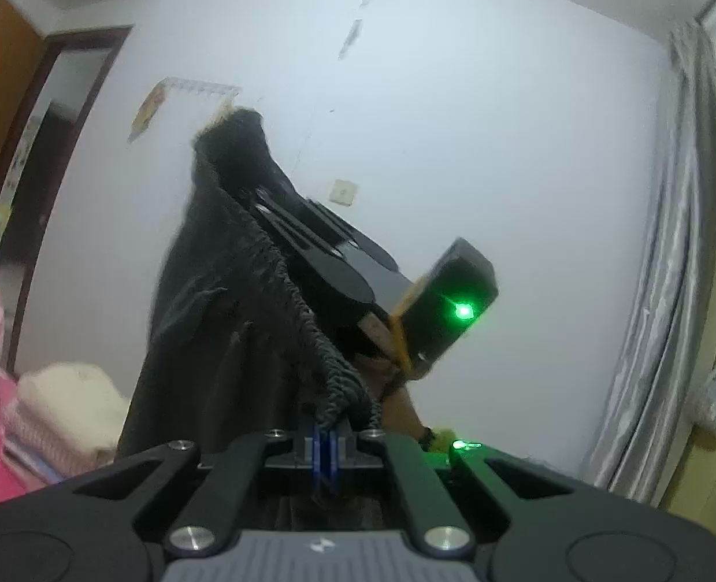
what is distance of the spot at x=115, y=16 to the camera
[A] 1.75 meters
[B] 2.82 meters
Answer: [A] 1.75 meters
Please identify which of the spot at x=438, y=154 and the cream folded blanket located at x=69, y=403 is nearest the camera.
[A] the cream folded blanket located at x=69, y=403
[B] the spot at x=438, y=154
Answer: [A] the cream folded blanket located at x=69, y=403
Estimate the extra distance from the camera to the spot at x=571, y=99 compared with the grey curtain located at x=675, y=275.
[A] 0.45 meters
[B] 0.91 meters
[C] 0.11 meters
[D] 0.22 meters
Answer: [D] 0.22 meters
Find the real distance, not the image one, between the spot at x=438, y=154 and the cream folded blanket located at x=69, y=403.
[A] 1.97 meters
[B] 1.32 meters
Answer: [B] 1.32 meters
What is the Euclidean distance between the spot at x=115, y=16 and the grey curtain located at x=675, y=275?
[A] 1.78 meters
[B] 2.86 meters
Answer: [B] 2.86 meters
I'm trying to figure out if the spot at x=587, y=95 or the spot at x=12, y=226 is closer to the camera. Which?
[A] the spot at x=587, y=95
[B] the spot at x=12, y=226
Answer: [A] the spot at x=587, y=95
So how much further back is the spot at x=78, y=264 than the spot at x=601, y=220, then?
[A] 0.08 meters
[B] 0.15 meters
[C] 0.28 meters
[D] 0.05 meters
Answer: [C] 0.28 meters
If you stretched a string from the spot at x=571, y=99 straight to the spot at x=12, y=226, how long would it be?
[A] 2.75 meters
[B] 1.28 meters
Answer: [A] 2.75 meters
